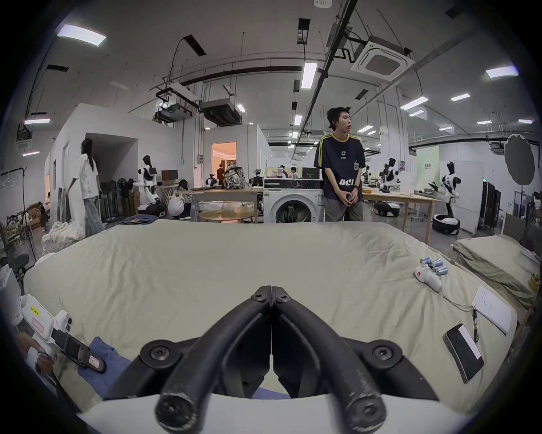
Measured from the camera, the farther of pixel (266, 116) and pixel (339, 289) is pixel (266, 116).
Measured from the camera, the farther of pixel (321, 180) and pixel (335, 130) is pixel (321, 180).
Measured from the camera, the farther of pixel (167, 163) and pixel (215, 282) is pixel (167, 163).
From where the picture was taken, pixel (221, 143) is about 6.07m away.
